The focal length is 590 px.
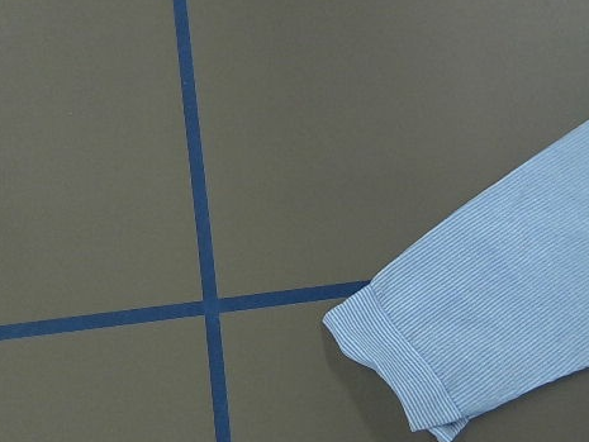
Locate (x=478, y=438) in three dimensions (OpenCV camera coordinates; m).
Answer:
(0.125, 0.148, 0.394)

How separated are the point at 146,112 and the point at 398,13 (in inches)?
7.99

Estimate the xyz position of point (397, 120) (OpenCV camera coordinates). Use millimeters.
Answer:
(76, -74, 433)

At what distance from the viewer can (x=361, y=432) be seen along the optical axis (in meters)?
0.394

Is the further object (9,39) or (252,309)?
(9,39)

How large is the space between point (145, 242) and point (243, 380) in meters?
0.118

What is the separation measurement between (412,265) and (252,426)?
0.509ft

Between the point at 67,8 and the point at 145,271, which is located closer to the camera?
the point at 145,271

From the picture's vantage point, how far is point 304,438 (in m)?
0.394

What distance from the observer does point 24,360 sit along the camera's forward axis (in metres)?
0.403

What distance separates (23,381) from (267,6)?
1.044 ft

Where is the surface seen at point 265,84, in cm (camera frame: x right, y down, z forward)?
(-2.1, -10.1, 43.8)

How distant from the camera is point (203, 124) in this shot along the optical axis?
0.432 metres

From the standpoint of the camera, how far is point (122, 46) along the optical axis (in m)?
0.443

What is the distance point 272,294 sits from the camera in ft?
1.348

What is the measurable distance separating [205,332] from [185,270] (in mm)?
45

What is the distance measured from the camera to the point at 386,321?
40.3 cm

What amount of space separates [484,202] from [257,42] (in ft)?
0.671

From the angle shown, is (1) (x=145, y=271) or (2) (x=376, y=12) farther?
(2) (x=376, y=12)

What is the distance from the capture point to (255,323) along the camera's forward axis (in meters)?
0.407

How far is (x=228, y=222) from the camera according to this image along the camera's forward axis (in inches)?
16.52
